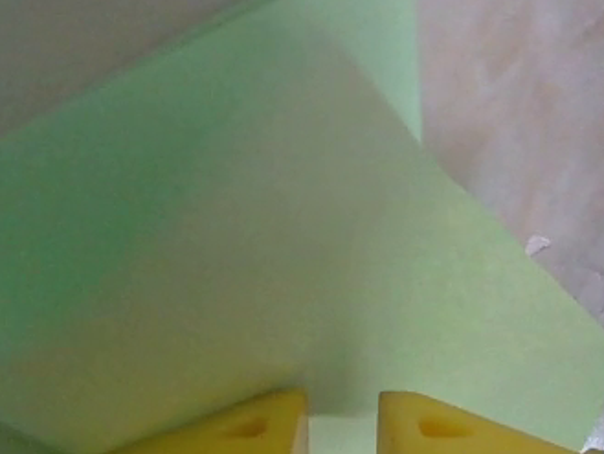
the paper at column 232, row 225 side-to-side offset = Left: 0.5 in.
